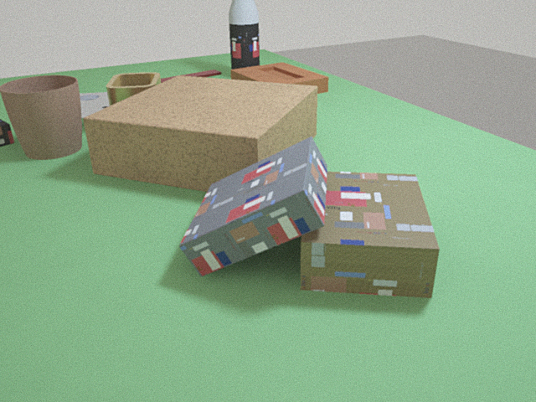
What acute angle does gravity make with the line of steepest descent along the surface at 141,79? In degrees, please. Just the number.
0
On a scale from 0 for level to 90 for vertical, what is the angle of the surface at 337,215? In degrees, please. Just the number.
0
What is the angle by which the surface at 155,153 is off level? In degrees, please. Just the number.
90
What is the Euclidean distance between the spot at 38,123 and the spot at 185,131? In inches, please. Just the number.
7
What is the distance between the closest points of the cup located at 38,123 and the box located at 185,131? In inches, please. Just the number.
2
